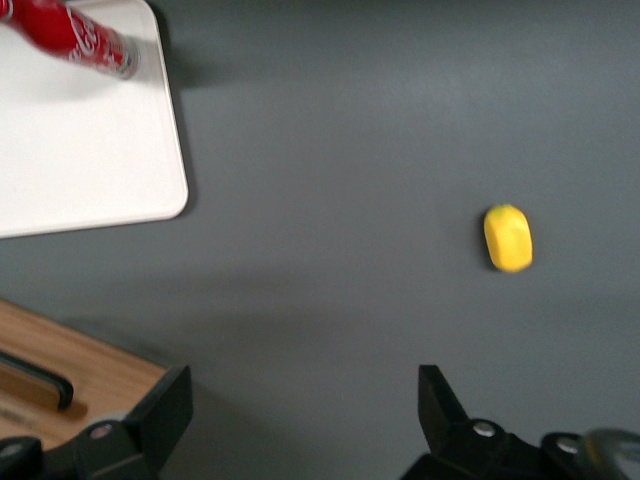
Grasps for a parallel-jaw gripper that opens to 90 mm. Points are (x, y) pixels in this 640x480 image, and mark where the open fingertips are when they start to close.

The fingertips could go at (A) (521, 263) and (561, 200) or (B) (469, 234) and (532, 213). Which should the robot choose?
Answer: B

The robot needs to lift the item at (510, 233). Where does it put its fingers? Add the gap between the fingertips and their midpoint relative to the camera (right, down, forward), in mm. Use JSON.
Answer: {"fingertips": [[485, 267], [520, 204]], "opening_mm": 88, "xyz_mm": [218, -5, 472]}

